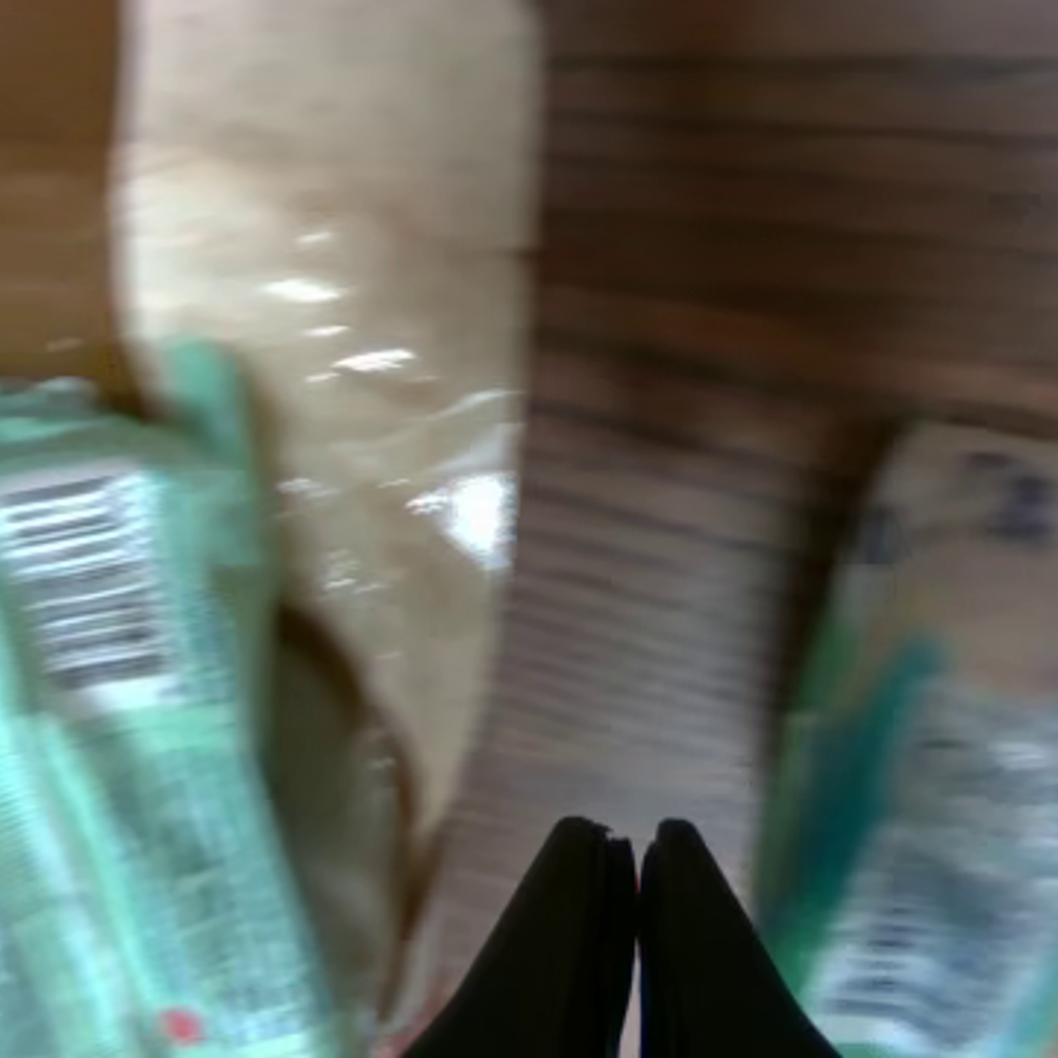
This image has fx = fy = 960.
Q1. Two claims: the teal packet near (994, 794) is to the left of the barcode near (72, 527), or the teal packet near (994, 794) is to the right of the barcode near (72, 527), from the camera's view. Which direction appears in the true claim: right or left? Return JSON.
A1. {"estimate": "right"}

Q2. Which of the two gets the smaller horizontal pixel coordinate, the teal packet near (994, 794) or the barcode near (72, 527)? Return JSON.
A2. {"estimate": "the barcode"}

